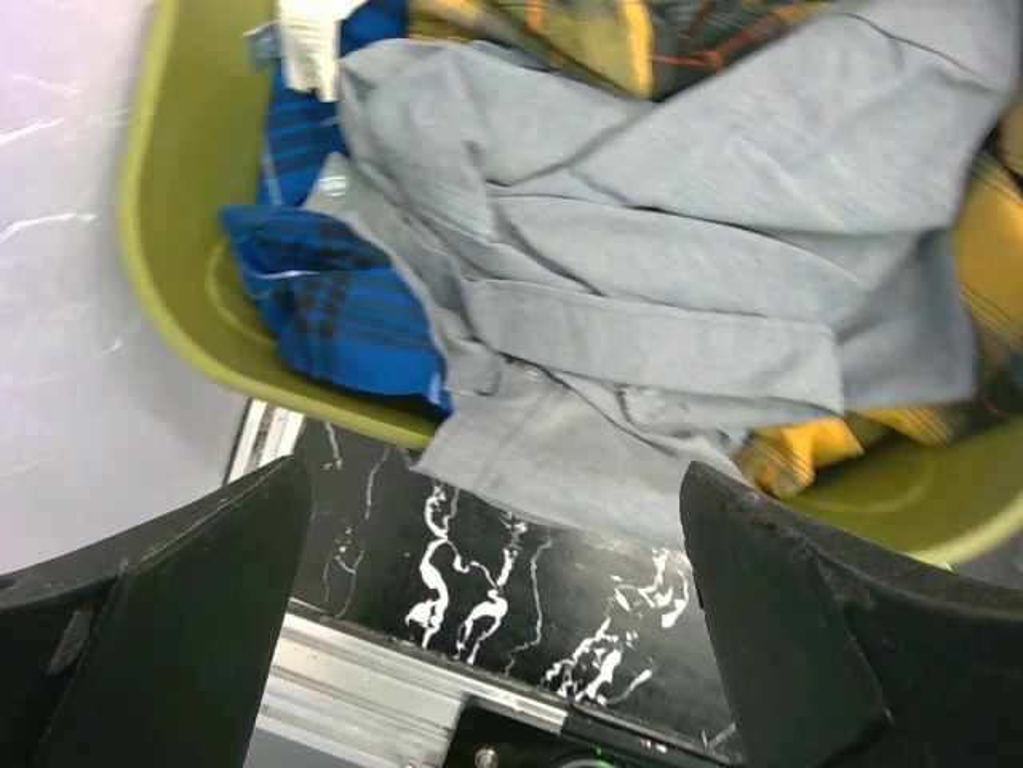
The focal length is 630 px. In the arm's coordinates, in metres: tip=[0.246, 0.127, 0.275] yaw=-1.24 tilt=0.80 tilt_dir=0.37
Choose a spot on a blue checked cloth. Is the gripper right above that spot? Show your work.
Blue checked cloth: at (338, 304)
Going straight down, the gripper lands at: (506, 418)
Gap right in the image ≈ -0.070 m
Gap up in the image ≈ 0.045 m
Image right, in the arm's axes = (cos(yaw), sin(yaw)) = (cos(-1.24), sin(-1.24)) = (0.325, -0.946)
Image up, in the arm's axes = (-sin(yaw), cos(yaw)) = (0.946, 0.325)
Move = gap right × image right + gap up × image up = -0.070 × (0.325, -0.946) + 0.045 × (0.946, 0.325) = (0.020, 0.081) m
New position = tip + move = (0.246, 0.127) + (0.020, 0.081) = (0.266, 0.208) m
Length of the move = √(0.020² + 0.081²) = 0.083 m
Lined up (within 0.02 m)? 0.083 ≥ 0.02, so no
